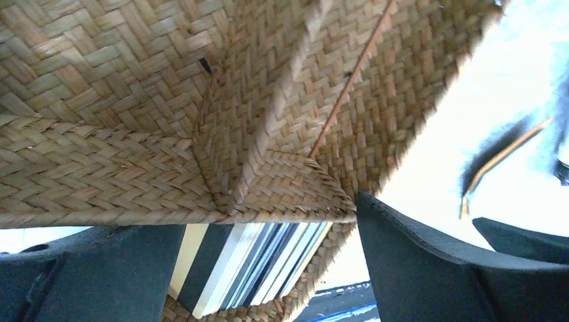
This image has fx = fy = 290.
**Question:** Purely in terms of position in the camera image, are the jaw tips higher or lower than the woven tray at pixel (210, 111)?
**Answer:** The jaw tips are lower in the camera image.

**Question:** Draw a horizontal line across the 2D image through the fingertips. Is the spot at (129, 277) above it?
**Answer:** No.

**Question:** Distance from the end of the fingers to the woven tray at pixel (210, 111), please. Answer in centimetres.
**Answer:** It's 5.2cm.

